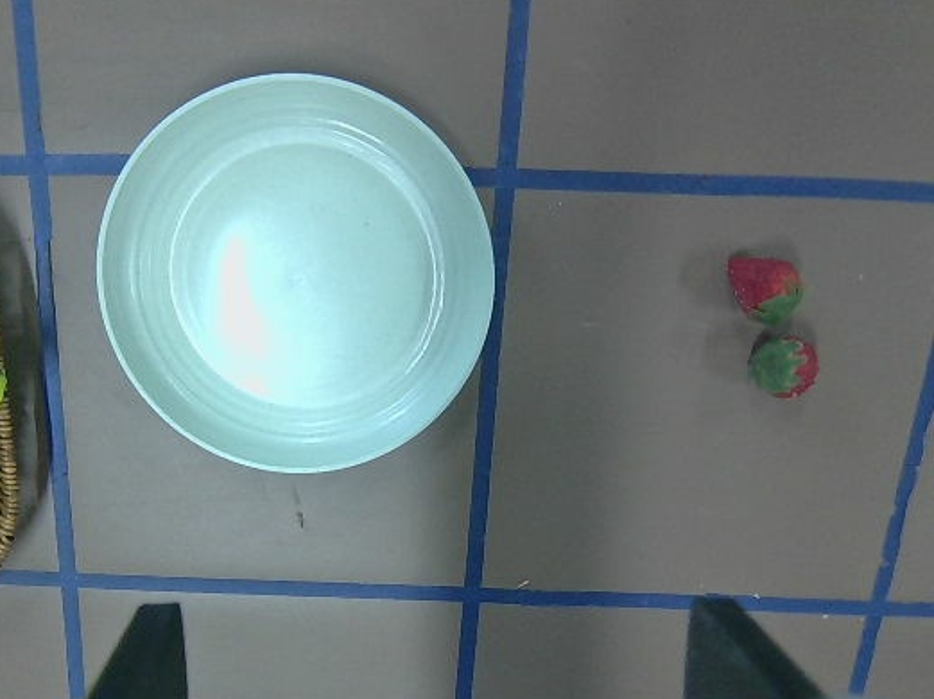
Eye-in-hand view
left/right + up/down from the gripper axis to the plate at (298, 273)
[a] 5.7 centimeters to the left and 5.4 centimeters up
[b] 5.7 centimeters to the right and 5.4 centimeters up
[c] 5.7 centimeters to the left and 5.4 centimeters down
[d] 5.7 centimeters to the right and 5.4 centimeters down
a
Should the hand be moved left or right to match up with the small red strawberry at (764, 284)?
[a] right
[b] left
a
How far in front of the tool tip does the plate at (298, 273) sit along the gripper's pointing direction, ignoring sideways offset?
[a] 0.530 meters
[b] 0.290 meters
b
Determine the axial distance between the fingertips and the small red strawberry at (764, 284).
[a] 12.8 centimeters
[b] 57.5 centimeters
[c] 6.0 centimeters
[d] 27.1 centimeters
d
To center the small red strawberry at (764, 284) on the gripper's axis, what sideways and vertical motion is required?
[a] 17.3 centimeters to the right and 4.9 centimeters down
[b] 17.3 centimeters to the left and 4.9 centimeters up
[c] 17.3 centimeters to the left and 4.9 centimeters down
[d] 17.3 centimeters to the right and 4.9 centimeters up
d
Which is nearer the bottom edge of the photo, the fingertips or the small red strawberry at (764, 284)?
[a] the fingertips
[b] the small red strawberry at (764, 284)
a
